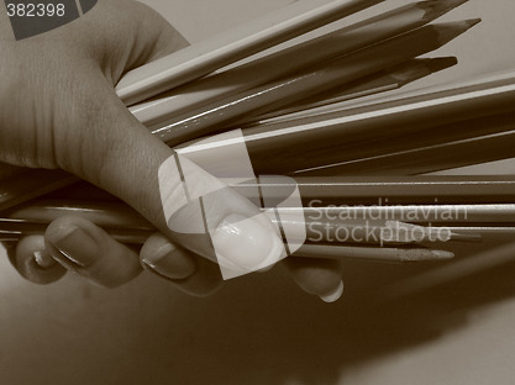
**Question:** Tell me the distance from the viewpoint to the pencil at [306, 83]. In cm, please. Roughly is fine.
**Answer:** 30

